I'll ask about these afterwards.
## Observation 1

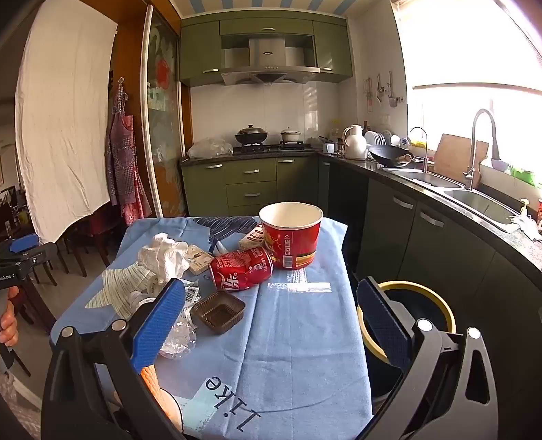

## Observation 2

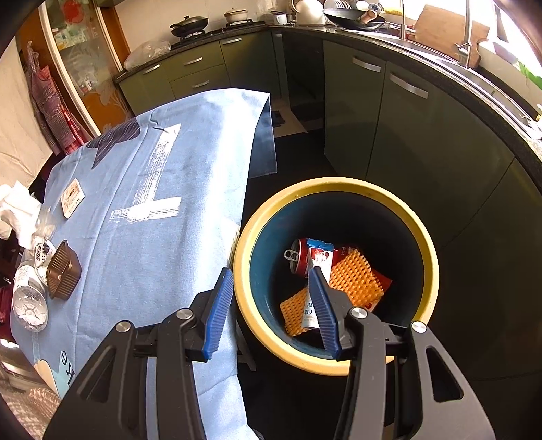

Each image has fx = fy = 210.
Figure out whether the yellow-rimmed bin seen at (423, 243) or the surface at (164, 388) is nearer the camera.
the surface at (164, 388)

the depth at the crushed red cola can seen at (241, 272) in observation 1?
0.356 m

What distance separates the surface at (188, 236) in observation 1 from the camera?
0.579 m

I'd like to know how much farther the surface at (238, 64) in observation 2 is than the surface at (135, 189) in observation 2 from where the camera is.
1.067 m

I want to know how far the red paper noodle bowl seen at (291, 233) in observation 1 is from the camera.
0.382 m

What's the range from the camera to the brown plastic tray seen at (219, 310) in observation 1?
0.315 m

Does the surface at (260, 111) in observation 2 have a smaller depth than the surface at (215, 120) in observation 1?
yes

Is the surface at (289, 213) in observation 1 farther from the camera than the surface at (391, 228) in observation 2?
yes

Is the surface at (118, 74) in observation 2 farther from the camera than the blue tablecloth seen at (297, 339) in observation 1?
yes

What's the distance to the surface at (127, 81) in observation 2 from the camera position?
1.116 m

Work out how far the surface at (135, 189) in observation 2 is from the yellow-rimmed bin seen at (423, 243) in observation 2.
0.379 m

